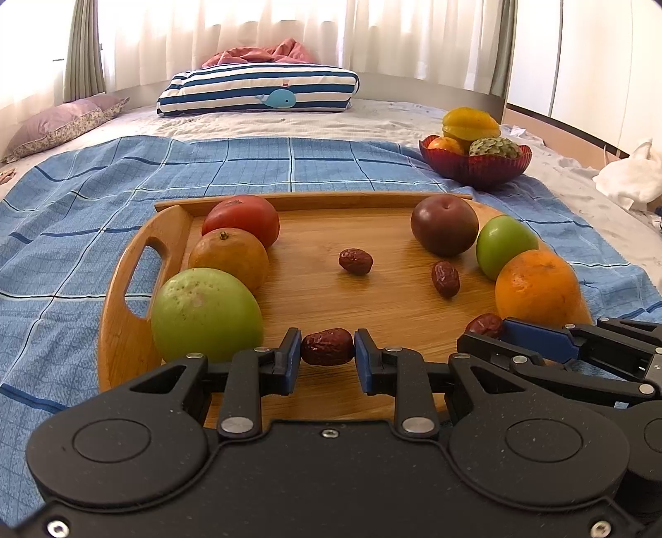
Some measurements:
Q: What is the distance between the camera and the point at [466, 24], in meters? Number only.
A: 1.196
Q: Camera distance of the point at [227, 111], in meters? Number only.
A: 0.919
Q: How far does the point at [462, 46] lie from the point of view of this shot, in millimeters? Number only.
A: 1278
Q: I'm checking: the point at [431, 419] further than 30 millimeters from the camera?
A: Yes.
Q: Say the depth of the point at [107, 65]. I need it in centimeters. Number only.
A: 105.9
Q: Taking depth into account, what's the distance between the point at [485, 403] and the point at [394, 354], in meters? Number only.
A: 0.041
